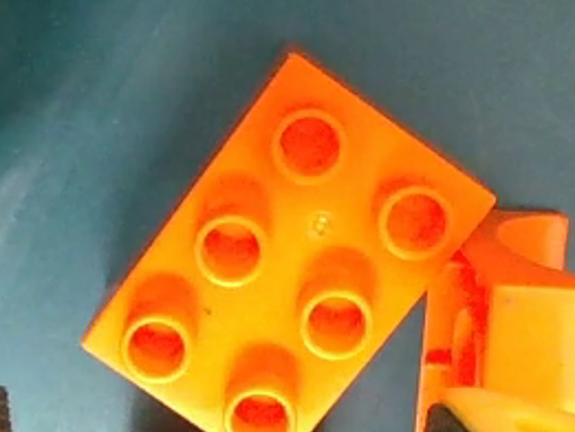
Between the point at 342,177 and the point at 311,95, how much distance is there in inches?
0.43

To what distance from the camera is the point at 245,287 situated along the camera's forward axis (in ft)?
0.37

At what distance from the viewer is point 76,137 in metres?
0.12

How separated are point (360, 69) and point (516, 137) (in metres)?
0.03

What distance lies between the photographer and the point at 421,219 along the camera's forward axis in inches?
4.42

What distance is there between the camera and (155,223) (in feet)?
0.43

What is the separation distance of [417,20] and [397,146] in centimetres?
2.4

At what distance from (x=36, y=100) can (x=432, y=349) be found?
0.07m

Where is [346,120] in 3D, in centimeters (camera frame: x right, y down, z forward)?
(0.7, -1.2, 10.9)

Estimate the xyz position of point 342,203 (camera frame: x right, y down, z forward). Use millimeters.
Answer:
(7, -2, 112)

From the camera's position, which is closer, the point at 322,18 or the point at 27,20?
the point at 27,20

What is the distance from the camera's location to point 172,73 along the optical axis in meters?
0.12

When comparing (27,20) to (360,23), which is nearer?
(27,20)

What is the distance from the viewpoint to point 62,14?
11.1 centimetres

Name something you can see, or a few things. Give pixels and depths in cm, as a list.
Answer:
- six-stud brick (287, 250): 11.3 cm

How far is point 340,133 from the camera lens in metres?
0.11

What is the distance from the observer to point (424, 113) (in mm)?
127
